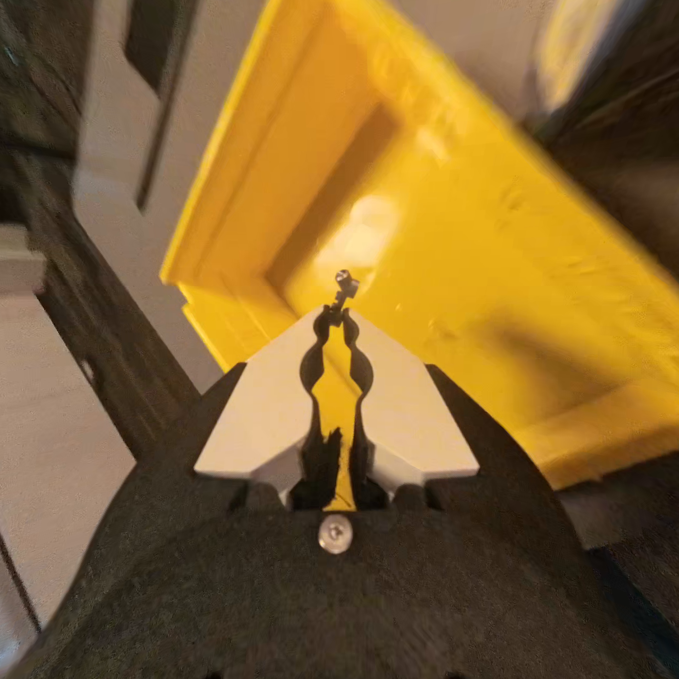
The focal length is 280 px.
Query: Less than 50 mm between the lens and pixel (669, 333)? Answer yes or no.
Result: no
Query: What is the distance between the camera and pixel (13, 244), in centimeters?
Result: 243.7 cm
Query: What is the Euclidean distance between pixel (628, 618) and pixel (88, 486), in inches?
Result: 105.1 in
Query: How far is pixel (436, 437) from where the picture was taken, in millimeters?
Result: 72 mm
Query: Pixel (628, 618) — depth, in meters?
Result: 0.332 m
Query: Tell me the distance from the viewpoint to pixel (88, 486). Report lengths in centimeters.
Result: 192.6 cm
